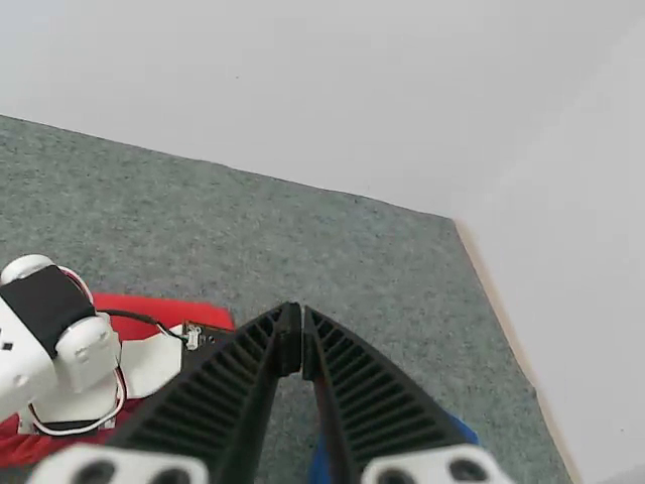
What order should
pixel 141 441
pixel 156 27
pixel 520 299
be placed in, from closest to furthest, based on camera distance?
pixel 141 441, pixel 156 27, pixel 520 299

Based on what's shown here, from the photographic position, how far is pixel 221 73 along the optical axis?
0.53 m

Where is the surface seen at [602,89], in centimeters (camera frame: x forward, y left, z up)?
(55.5, -34.4, 18.1)

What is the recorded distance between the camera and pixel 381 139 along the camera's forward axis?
2.030 ft

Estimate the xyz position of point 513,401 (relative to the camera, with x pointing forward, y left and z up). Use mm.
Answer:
(529, -224, -188)

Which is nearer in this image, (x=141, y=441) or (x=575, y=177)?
(x=141, y=441)

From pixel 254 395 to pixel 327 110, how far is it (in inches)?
20.34

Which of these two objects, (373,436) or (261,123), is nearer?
(373,436)

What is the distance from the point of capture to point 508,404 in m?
0.52

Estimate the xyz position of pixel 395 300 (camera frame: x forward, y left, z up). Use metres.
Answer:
(0.563, -0.095, -0.077)

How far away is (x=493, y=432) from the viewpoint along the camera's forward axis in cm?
48.7

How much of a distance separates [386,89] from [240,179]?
22.0 cm

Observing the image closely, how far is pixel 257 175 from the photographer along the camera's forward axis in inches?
24.75

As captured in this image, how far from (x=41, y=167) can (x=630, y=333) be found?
2.183 feet

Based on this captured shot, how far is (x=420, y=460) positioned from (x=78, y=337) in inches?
8.54

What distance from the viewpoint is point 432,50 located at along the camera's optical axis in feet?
1.75

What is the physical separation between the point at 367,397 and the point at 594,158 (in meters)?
0.58

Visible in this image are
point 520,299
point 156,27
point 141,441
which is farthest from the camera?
point 520,299

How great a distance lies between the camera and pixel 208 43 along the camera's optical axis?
502mm

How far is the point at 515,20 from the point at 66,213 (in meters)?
0.53

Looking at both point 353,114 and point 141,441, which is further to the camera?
point 353,114

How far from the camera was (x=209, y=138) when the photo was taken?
23.20 inches

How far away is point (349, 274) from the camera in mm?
564
